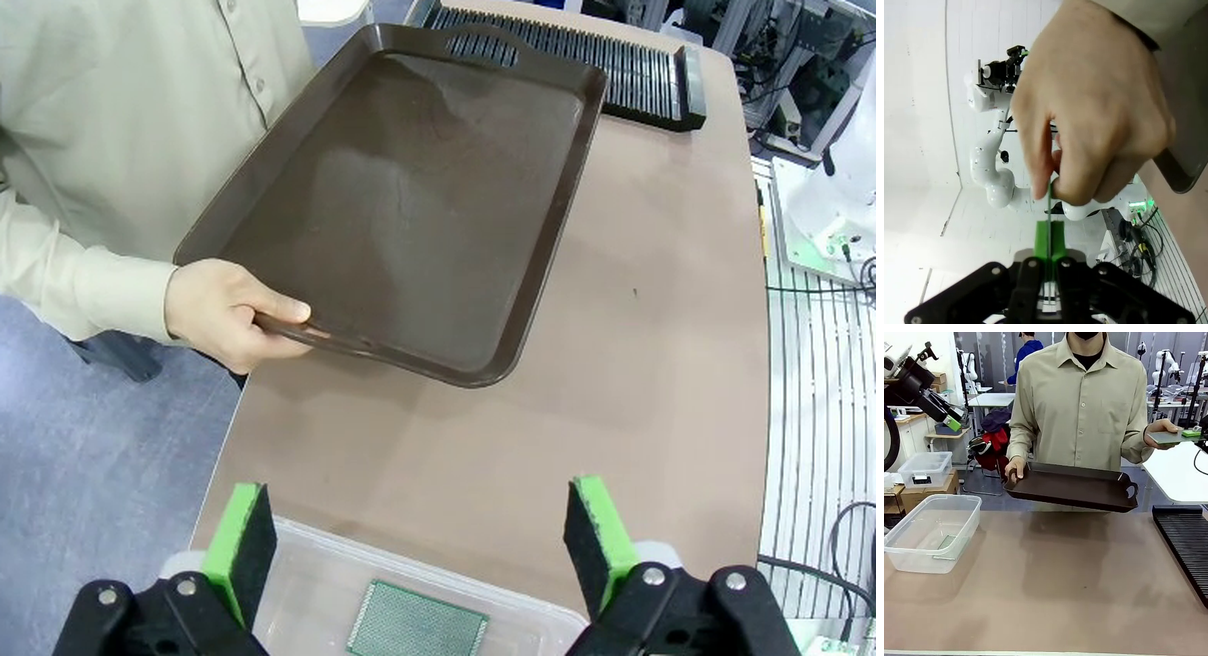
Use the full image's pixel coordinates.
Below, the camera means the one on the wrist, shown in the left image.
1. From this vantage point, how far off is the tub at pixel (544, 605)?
0.407 metres.
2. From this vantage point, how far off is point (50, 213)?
0.452 metres.
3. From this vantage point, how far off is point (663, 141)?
0.750 metres.
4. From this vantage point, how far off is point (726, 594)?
0.088 metres.
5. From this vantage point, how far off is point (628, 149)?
0.739 metres.
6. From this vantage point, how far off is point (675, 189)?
0.712 metres.
